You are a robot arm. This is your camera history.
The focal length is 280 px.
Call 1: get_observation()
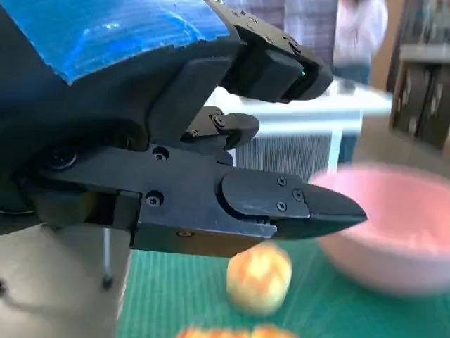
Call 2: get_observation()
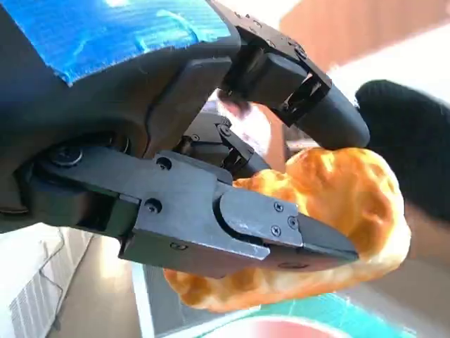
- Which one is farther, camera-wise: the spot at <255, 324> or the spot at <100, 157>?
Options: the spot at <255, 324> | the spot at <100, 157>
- the spot at <255, 324>
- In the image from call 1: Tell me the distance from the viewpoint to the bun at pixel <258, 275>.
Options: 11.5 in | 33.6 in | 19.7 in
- 11.5 in
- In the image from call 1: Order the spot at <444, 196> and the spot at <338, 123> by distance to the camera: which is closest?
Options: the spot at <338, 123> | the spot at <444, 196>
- the spot at <444, 196>
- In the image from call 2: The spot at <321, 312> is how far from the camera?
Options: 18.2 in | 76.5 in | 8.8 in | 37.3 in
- 18.2 in
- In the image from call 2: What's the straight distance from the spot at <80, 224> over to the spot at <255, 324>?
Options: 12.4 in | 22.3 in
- 12.4 in
